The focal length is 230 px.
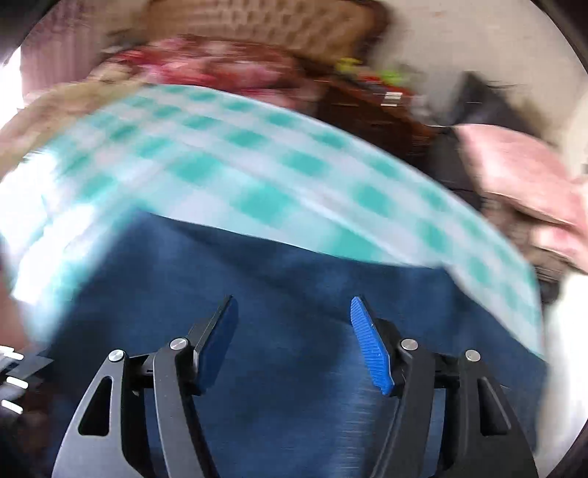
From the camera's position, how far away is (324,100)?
0.88 m

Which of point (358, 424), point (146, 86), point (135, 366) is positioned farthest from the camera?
point (146, 86)

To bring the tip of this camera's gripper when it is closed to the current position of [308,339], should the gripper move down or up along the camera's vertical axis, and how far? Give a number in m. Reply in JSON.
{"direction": "down", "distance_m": 0.043}

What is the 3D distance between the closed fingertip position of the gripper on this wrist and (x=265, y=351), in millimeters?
64

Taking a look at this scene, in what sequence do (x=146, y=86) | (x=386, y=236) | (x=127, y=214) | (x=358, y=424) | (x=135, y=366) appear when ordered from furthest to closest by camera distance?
(x=146, y=86)
(x=386, y=236)
(x=127, y=214)
(x=358, y=424)
(x=135, y=366)

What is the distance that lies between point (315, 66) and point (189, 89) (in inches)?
37.26

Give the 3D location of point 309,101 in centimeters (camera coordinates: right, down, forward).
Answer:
(6.4, -66.6, 91.1)

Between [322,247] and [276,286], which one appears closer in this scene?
[276,286]

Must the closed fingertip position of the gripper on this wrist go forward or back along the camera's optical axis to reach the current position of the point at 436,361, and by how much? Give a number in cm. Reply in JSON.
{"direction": "back", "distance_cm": 6.3}

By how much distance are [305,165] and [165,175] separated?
7.89 inches

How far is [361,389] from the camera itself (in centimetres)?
15.7

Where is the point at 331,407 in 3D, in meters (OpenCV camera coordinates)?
(0.029, 0.131, 0.145)

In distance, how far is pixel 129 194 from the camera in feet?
0.75

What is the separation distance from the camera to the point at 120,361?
0.182ft

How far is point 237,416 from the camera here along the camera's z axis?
12.8cm

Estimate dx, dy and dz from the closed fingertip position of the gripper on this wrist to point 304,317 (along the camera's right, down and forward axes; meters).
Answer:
(0.007, 0.026, 0.058)

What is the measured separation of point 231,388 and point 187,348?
10.0 cm

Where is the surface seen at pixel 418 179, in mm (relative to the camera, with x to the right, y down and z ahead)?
(242, -127, 388)

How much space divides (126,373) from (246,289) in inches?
5.43

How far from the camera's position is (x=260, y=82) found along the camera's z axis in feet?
2.56

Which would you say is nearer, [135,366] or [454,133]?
[135,366]

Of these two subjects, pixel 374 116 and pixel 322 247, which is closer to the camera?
pixel 322 247

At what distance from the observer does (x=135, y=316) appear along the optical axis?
0.492ft

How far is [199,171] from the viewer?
0.897 ft

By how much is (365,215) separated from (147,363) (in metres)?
0.28

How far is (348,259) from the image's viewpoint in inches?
8.62

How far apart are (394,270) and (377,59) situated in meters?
1.35
